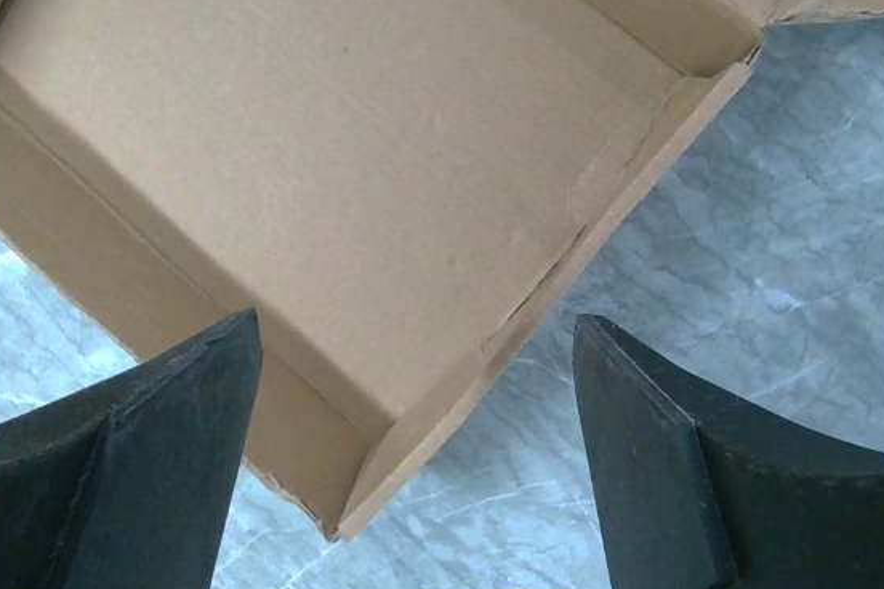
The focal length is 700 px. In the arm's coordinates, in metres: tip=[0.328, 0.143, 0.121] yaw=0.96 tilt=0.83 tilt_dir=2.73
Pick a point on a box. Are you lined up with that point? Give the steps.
Box: at (319, 96)
Spot straight below the gripper: (493, 276)
Offset right in the image ~ -0.066 m
Offset up in the image ~ 0.067 m
Image right, in the arm's axes = (cos(yaw), sin(yaw)) = (cos(0.96), sin(0.96)) = (0.574, 0.819)
Image up, in the arm's axes = (-sin(yaw), cos(yaw)) = (-0.819, 0.574)
Move = offset right * image right + offset up * image up = -0.066 * (0.574, 0.819) + 0.067 * (-0.819, 0.574) = (-0.093, -0.016) m
Target = tip + move = (0.328, 0.143) + (-0.093, -0.016) = (0.235, 0.127) m
Length of the move = sqrt((-0.093)**2 + (-0.016)**2) = 0.094 m
Lined up (within 0.02 m)? 0.094 >= 0.02, so no
